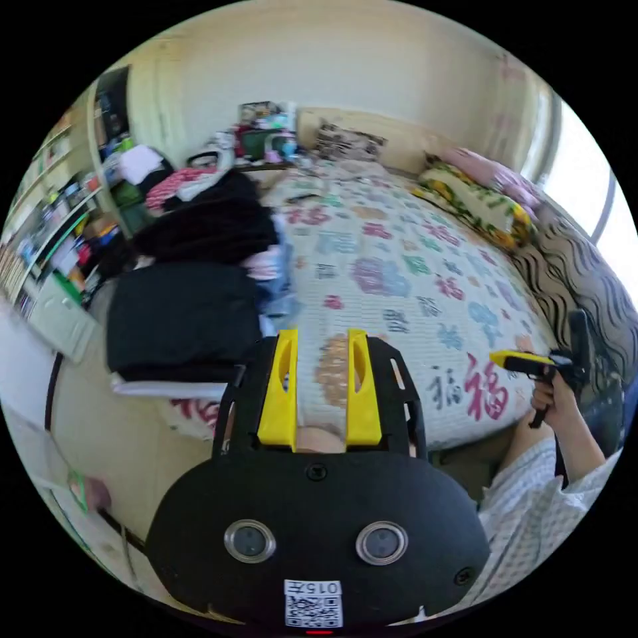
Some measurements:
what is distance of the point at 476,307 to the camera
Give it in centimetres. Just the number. 62
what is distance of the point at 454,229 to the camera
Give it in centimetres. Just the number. 104
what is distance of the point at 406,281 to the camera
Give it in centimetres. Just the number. 66
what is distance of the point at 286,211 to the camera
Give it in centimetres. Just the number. 92
